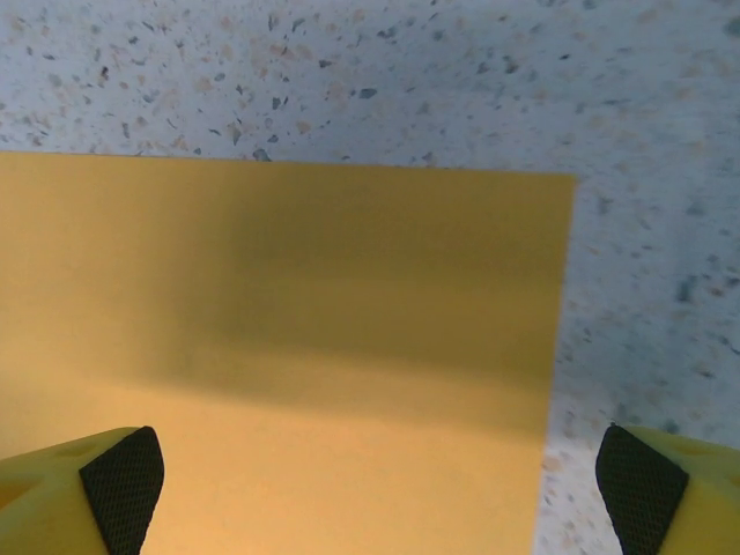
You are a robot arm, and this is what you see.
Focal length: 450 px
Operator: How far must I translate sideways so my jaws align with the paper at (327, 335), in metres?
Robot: Left 0.012 metres.
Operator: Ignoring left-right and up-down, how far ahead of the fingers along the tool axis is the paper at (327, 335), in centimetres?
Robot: 2.4 centimetres.
